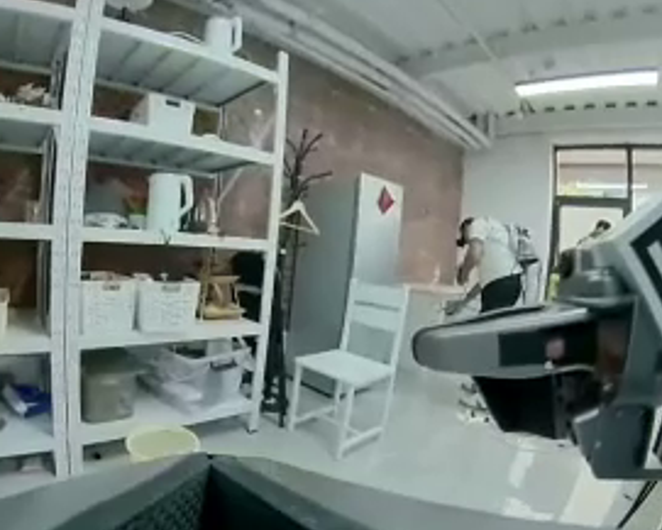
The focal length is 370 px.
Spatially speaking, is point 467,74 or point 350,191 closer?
point 350,191

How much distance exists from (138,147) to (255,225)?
1.153m

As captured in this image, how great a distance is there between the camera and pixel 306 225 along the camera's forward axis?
239.0 centimetres

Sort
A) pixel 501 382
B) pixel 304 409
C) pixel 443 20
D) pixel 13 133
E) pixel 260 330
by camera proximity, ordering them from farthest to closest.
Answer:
pixel 443 20 → pixel 304 409 → pixel 260 330 → pixel 13 133 → pixel 501 382

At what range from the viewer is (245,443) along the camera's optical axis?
5.770ft

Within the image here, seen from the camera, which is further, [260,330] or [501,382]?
[260,330]

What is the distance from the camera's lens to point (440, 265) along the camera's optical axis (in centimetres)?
493.1

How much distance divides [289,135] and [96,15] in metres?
1.766

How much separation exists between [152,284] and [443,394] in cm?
255.2

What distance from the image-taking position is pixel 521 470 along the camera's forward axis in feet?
6.326

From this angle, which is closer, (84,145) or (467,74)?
(84,145)

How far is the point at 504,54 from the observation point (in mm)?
2977

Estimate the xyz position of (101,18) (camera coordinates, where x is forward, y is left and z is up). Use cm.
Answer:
(109.0, 80.5, 99.1)

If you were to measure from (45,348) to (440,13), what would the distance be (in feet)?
11.371

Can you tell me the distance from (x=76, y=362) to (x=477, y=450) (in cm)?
221.2

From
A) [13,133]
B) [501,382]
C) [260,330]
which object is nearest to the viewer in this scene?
[501,382]

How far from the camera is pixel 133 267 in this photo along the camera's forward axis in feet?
6.101

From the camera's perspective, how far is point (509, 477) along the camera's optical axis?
6.041 feet

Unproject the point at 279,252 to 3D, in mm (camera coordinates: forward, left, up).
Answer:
(2289, 311, 77)

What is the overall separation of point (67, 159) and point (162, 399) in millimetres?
1236

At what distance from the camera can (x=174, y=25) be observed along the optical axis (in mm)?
1970

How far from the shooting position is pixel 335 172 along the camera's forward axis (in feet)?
10.480

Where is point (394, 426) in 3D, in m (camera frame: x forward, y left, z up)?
(2.295, -0.435, -0.999)
